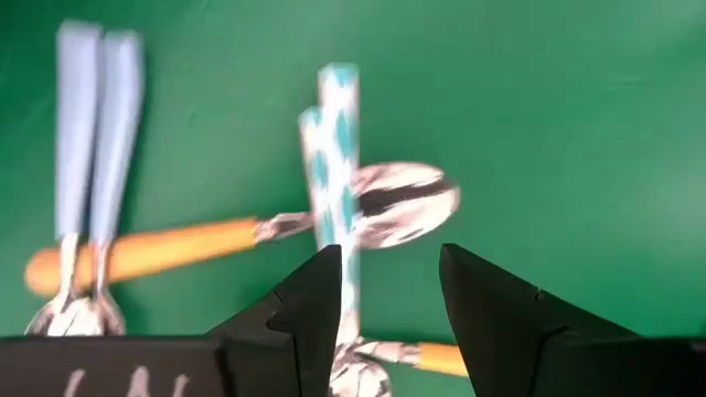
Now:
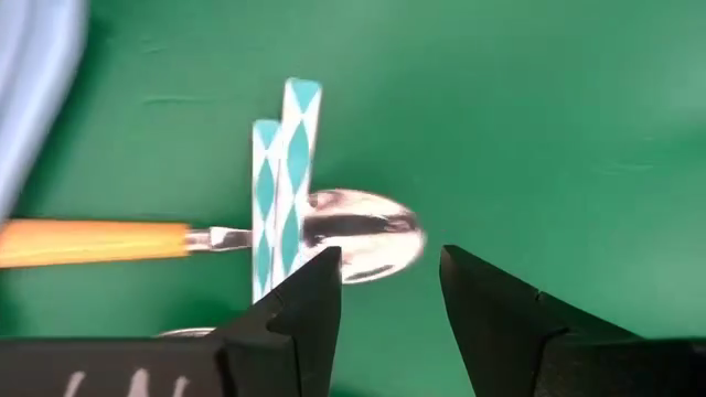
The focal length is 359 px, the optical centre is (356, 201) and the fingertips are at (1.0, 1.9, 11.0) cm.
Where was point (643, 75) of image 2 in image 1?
out of view
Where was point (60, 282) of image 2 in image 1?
[162, 284]
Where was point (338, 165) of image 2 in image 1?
[377, 138]
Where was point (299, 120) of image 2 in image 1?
[337, 107]
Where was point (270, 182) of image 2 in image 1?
[320, 166]
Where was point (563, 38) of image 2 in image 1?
out of view
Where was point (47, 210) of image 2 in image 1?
[139, 226]
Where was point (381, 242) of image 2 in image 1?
[420, 205]
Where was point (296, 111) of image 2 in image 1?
[335, 99]
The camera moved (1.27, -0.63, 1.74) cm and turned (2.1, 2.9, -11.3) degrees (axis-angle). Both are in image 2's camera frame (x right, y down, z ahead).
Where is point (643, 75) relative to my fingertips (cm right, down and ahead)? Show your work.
Match in image 1: out of view, so can't triangulate
Depth by eye ≈ 20.3 cm
Right of the camera ≈ 16.5 cm
Down from the camera ≈ -7.3 cm
From the fingertips = (right, down, depth) − fingertips = (16.5, -7.3, 20.3) − (1.0, 1.9, 11.0) = (15.5, -9.2, 9.3) cm
If I closed now, would that point be between the fingertips? no
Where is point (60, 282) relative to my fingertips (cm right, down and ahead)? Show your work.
Match in image 1: (162, 284)
Lens distortion: small
Without the rotation = (162, 284) rotated by (-2.1, -2.9, 11.3) degrees = (122, 258)
Shift in x = 122 − 60 = 62 px
Pixels from centre = 122 − 356 = -234 px
Depth = (focal length × move right − pixels from centre × move ahead) ÷ shift = (359 × 1.27 − (-234) × 1.74) ÷ 62 = (455.93 − (-407.16)) ÷ 62 = 863.09 ÷ 62 = 13.9 cm
Right of the camera ≈ -11.6 cm
Down from the camera ≈ 3.2 cm
From the fingertips = (right, down, depth) − fingertips = (-11.6, 3.2, 13.9) − (1.0, 1.9, 11.0) = (-12.6, 1.3, 2.9) cm
If I closed now, would that point be between the fingertips? no
